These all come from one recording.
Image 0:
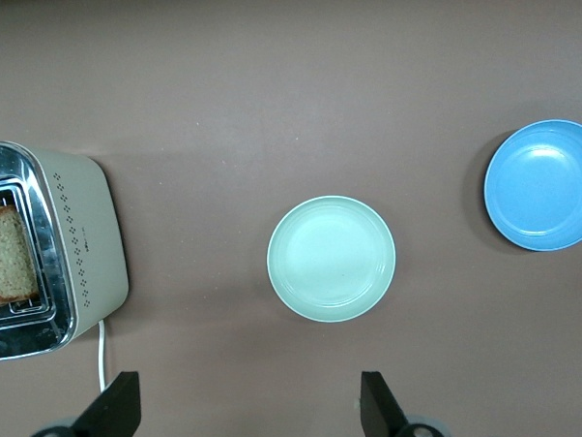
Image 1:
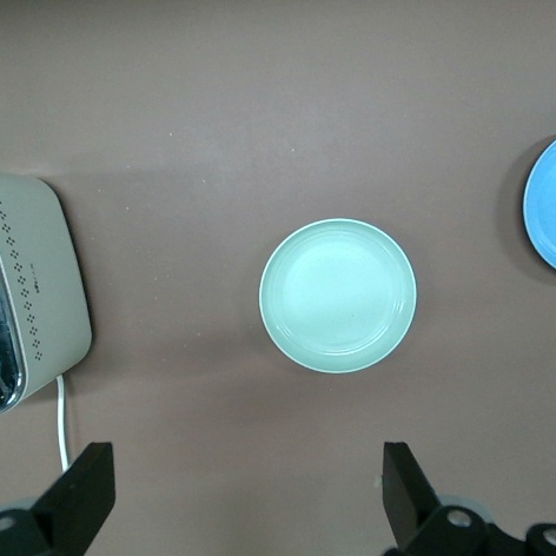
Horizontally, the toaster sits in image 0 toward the left.
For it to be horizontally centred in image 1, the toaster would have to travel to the right.
